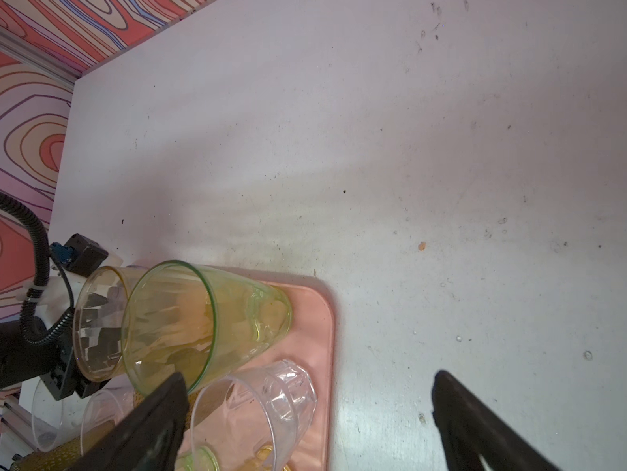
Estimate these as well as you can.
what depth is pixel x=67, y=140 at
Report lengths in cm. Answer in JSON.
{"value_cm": 61.5}

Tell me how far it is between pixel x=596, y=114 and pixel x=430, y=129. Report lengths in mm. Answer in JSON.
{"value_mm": 113}

